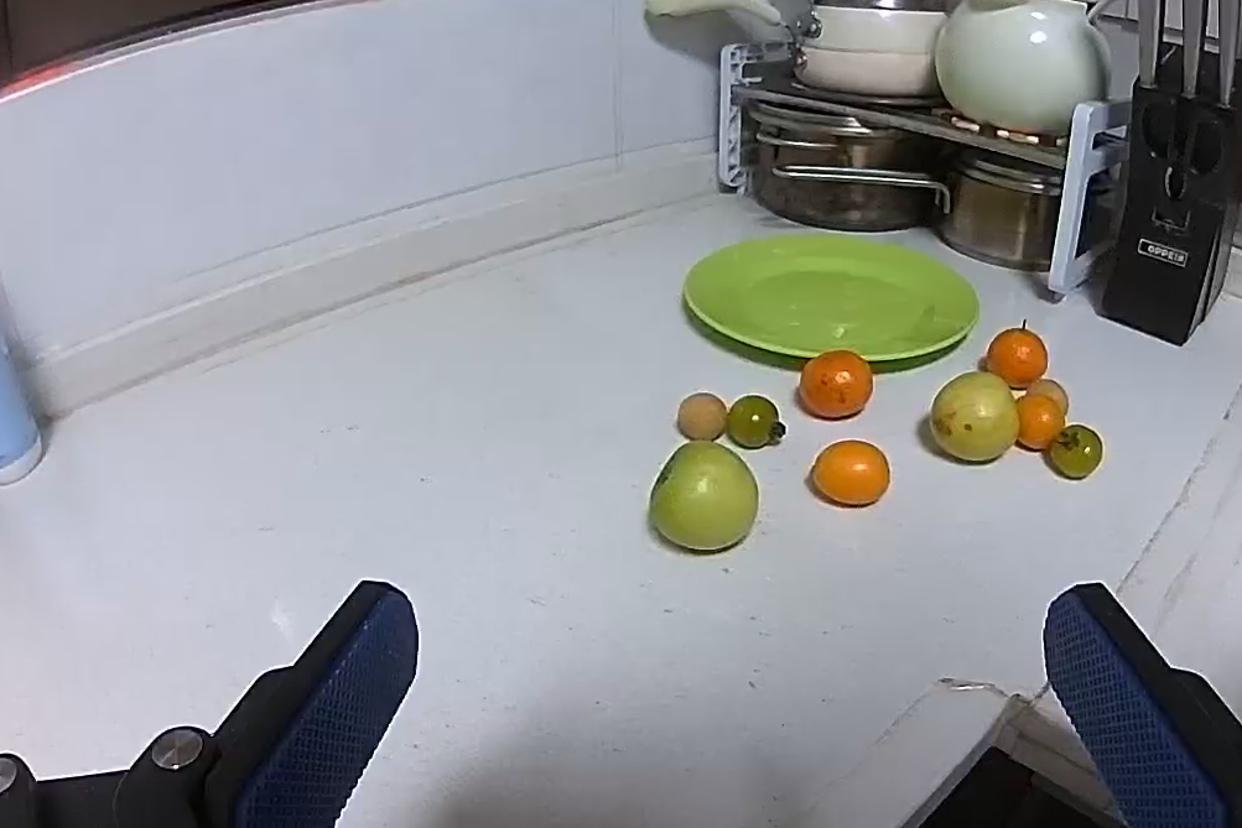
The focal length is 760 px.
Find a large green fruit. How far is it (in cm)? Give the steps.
Location: (708, 494)
Edge pixels: (703, 442), (703, 551)
Apparent size = 551 - 442 = 109 px
Physical size ~ 4.9 cm
Distance from the camera = focal length * physical size / apparent size = 760 * 4.9 / 109 = 34.2 cm
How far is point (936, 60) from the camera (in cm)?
61.3
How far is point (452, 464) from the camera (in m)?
0.40
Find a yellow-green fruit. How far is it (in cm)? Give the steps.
Location: (976, 421)
Edge pixels: (974, 371), (974, 461)
Apparent size = 461 - 371 = 90 px
Physical size ~ 4.8 cm
Distance from the camera = focal length * physical size / apparent size = 760 * 4.8 / 90 = 40.5 cm
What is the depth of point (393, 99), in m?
0.56
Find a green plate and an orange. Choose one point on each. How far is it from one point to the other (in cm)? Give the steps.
Green plate: at (784, 293), depth ~ 59.1 cm
Orange: at (852, 472), depth ~ 36.8 cm
Difference across the image ~ 11.1 cm
Depth difference = 59.1 - 36.8 = 22.3 cm
Distance = sqrt(difference across the image**2 + depth difference**2) = sqrt(11.1**2 + 22.3**2) = 24.9 cm
